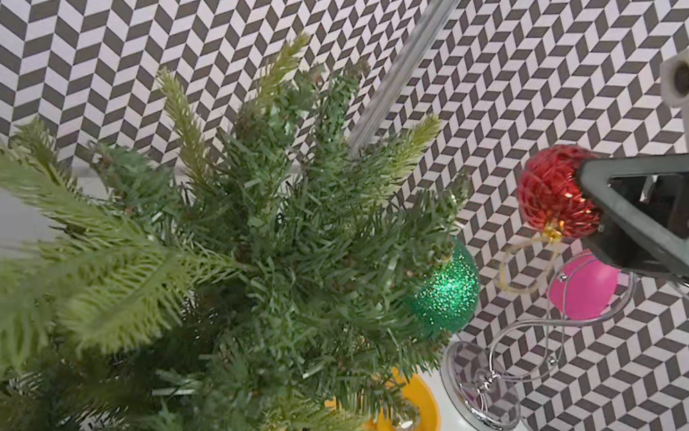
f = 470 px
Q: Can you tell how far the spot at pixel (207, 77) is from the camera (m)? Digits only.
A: 0.638
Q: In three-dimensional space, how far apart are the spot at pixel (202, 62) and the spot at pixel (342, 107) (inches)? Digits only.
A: 18.5
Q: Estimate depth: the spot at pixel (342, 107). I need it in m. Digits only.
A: 0.212
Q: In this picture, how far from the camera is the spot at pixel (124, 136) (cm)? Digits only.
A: 62.2
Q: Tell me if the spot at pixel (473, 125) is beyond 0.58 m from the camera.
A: yes
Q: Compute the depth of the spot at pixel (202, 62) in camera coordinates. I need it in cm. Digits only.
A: 61.5
